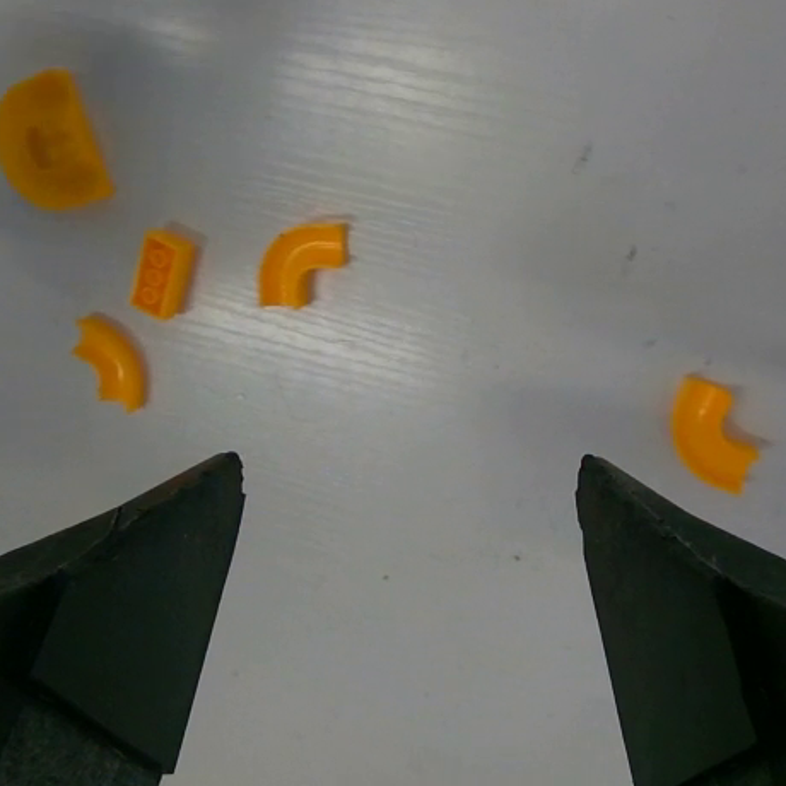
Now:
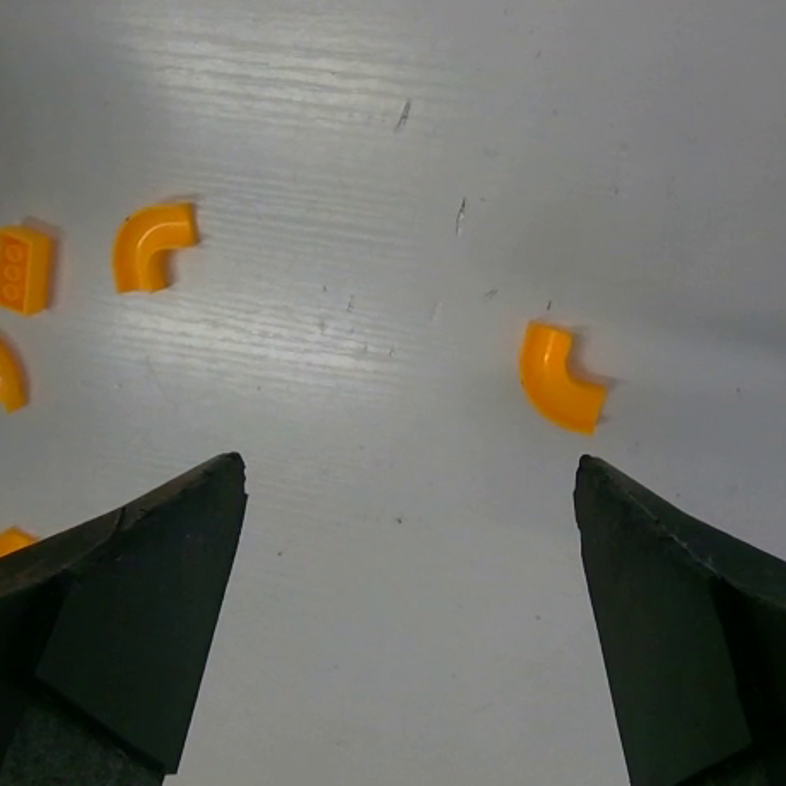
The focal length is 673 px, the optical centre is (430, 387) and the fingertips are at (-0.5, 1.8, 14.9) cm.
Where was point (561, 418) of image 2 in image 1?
[706, 473]
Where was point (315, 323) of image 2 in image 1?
[458, 355]
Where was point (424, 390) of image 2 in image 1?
[562, 431]
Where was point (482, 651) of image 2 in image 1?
[583, 695]
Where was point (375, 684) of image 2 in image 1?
[467, 716]
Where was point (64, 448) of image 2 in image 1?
[176, 452]
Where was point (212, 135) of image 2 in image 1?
[377, 160]
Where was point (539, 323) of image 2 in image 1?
[697, 378]
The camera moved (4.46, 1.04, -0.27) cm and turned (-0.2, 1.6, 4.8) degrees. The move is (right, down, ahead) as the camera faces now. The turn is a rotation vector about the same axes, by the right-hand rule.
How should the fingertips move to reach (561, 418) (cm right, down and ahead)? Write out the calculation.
Same point in image 1: (706, 473)
Lens distortion: small
Corrected for the turn = (706, 473) rotated by (0.2, -1.6, -4.8) degrees = (690, 447)
Parallax in x = 690 − 561 = 129 px
Pixels from centre = 690 − 430 = 260 px
Depth = (focal length × move right − pixels from centre × move ahead) ÷ parallax = (673 × 4.46 − 260 × (-0.27)) ÷ 129 = (3001.58 − (-70.2)) ÷ 129 = 3071.78 ÷ 129 = 23.8 cm
Right of the camera = (x − centre x) × depth ÷ focal length = (561 − 430) × 23.8 ÷ 673 = 4.6 cm
Down from the camera = (y − centre y) × depth ÷ focal length = (418 − 387) × 23.8 ÷ 673 = 1.1 cm
Offset = (right, down, depth) − fingertips = (4.6, 1.1, 23.8) − (-0.5, 1.8, 14.9) = (5.1, -0.7, 8.9) cm
If I closed now, would that point be between the fingertips? no
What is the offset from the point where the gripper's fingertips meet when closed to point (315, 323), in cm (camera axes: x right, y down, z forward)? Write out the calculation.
Same point in image 1: (458, 355)
Lens distortion: small
Corrected for the turn = (458, 355) rotated by (0.2, -1.6, -4.8) degrees = (436, 351)
Parallax in x = 436 − 315 = 121 px
Pixels from centre = 436 − 430 = 6 px
Depth = (focal length × move right − pixels from centre × move ahead) ÷ parallax = (673 × 4.46 − 6 × (-0.27)) ÷ 121 = (3001.58 − (-1.62)) ÷ 121 = 3003.2 ÷ 121 = 24.8 cm
Right of the camera = (x − centre x) × depth ÷ focal length = (315 − 430) × 24.8 ÷ 673 = -4.2 cm
Down from the camera = (y − centre y) × depth ÷ focal length = (323 − 387) × 24.8 ÷ 673 = -2.4 cm
Offset = (right, down, depth) − fingertips = (-4.2, -2.4, 24.8) − (-0.5, 1.8, 14.9) = (-3.7, -4.2, 9.9) cm
If I closed now, would that point be between the fingertips? no
